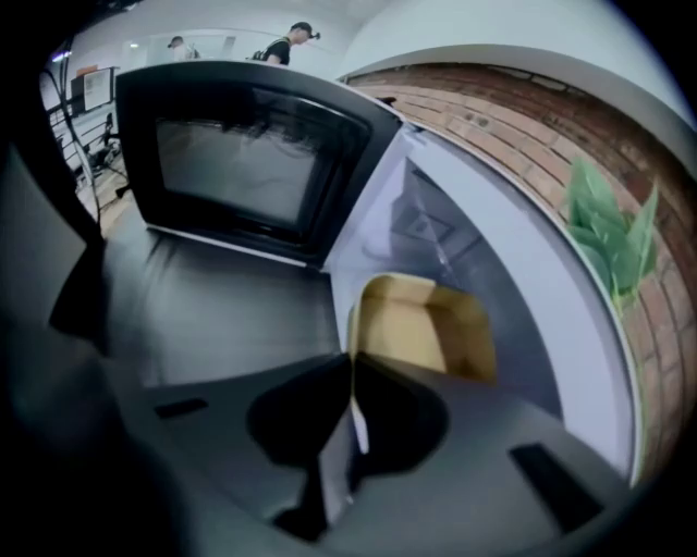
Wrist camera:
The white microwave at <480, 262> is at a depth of 27.5cm.
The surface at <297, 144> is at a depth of 13.3cm.
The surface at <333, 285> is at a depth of 26.0cm.
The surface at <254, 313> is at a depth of 20.0cm.
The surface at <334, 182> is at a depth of 16.5cm.
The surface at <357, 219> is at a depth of 19.6cm.
